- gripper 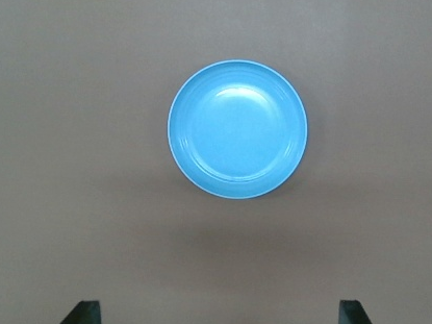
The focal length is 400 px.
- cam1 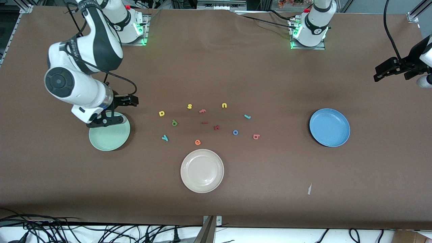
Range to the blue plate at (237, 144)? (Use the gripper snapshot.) It's roughly 59.2 cm from the lens.
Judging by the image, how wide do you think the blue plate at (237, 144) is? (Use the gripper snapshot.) Best guess: 20.0 cm.
